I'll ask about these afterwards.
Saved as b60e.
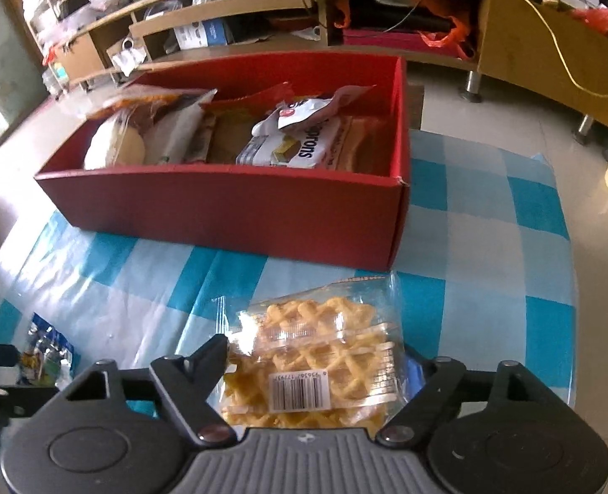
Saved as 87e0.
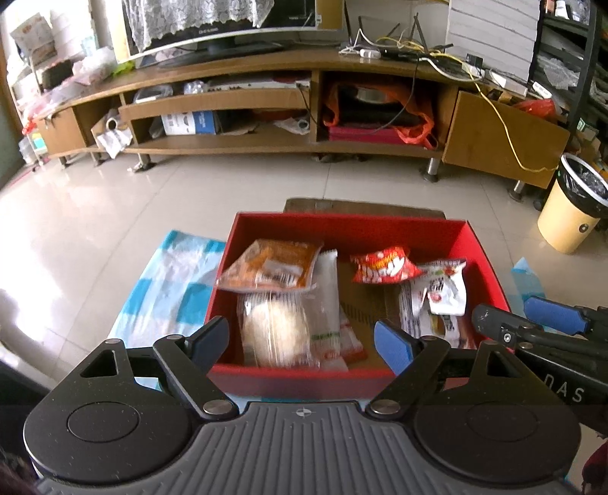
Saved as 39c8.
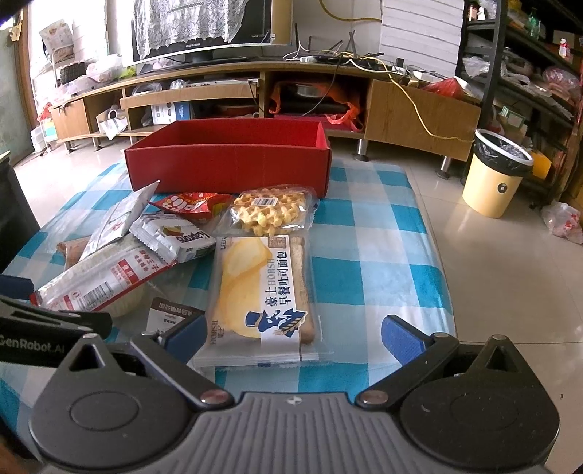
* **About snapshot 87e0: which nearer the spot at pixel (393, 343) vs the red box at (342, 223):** The spot at pixel (393, 343)
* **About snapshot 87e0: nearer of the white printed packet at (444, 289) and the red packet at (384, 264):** The white printed packet
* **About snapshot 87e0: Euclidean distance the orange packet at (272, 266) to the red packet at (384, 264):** 12.6 centimetres
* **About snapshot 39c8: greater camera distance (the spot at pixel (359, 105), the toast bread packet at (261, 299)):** The spot at pixel (359, 105)
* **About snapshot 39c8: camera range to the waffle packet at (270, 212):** 28.5 centimetres
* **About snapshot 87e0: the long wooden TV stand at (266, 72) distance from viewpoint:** 71.5 centimetres
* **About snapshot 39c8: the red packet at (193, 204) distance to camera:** 30.8 centimetres
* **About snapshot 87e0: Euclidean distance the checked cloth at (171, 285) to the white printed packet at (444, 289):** 31.3 centimetres
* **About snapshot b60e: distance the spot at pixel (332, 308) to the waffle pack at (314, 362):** 2.5 centimetres
